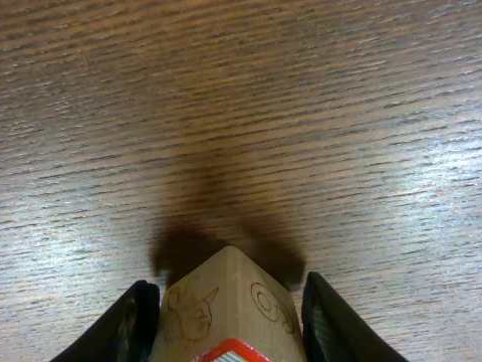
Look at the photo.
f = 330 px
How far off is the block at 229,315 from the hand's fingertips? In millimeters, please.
24
